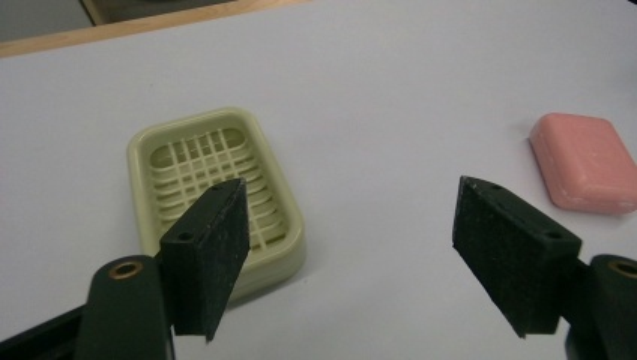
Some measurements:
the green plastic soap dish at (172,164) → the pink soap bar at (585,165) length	28.5 cm.
